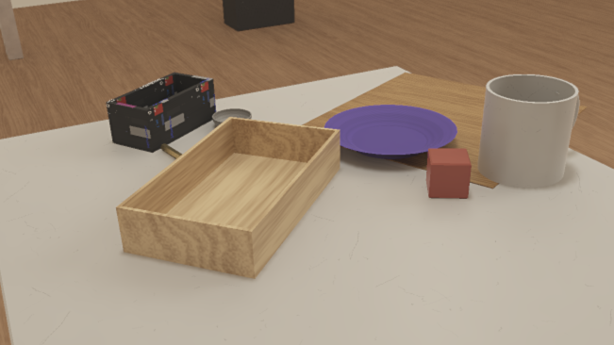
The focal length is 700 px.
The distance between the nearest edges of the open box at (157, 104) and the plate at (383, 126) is 16.6 cm.
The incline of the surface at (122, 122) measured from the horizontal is 90°.
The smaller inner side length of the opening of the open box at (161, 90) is 5.4 cm.
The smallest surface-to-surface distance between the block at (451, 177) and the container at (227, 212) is 9.9 cm.
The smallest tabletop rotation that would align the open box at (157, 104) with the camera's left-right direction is 60°.
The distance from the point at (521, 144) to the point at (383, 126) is 21.1 cm.
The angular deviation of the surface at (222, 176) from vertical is 90°.
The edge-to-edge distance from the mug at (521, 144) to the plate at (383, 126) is 3.4 cm.
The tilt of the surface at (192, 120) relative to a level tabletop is 90°.
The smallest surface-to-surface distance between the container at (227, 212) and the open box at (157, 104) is 9.0 cm.
